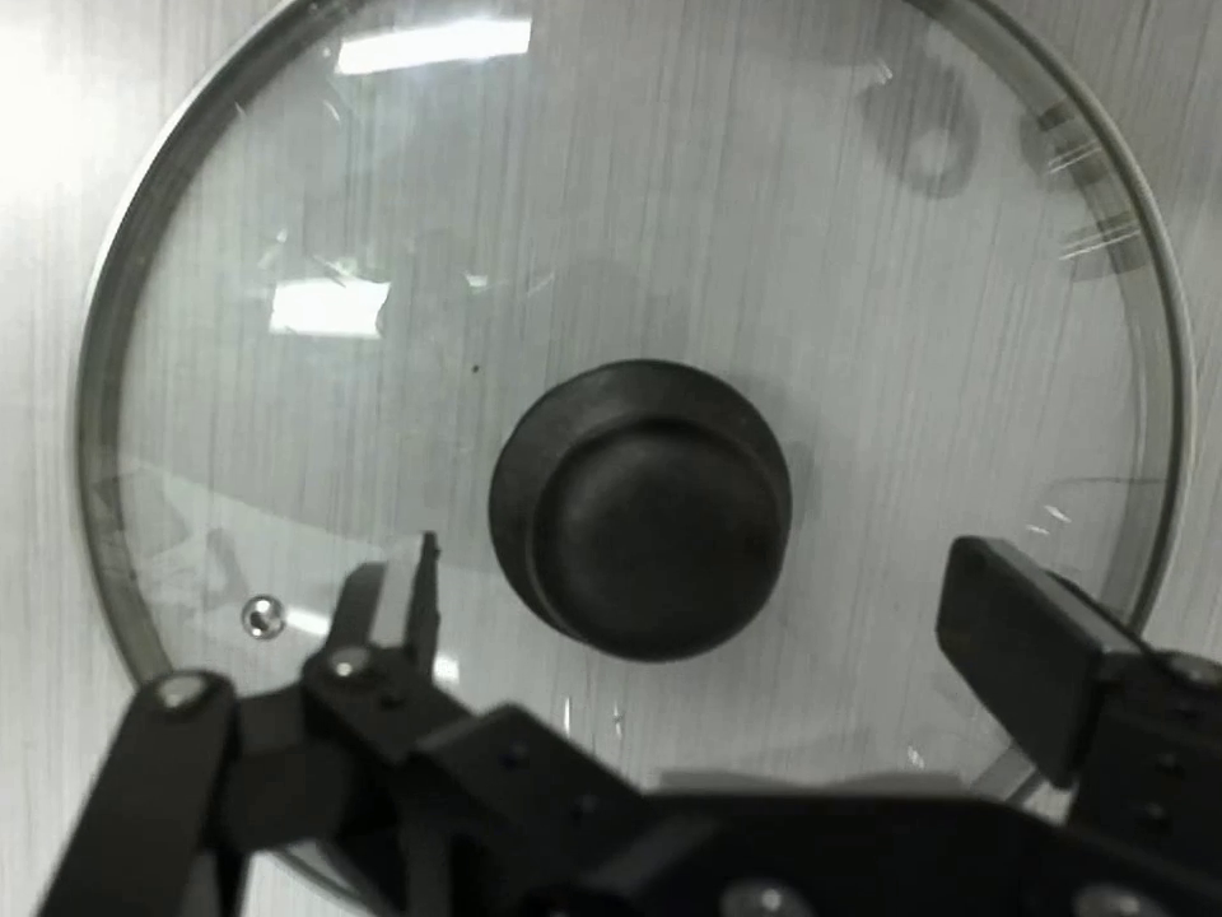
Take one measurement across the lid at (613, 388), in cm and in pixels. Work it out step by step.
True size ≈ 25.8 cm
Edges: (80, 377), (1186, 401)
Size in pixels = √((1186 − 80)² + (401 − 377)²) = 1106 px
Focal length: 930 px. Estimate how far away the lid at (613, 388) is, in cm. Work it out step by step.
Distance = focal length × true size / size in pixels = 930 × 25.8 / 1106 = 21.7 cm
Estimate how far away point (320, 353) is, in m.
0.22
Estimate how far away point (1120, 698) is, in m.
0.11
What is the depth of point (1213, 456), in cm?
22.4
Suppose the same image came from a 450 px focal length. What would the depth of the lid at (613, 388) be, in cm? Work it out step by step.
Distance = focal length × true size / size in pixels = 450 × 25.8 / 1106 = 10.5 cm
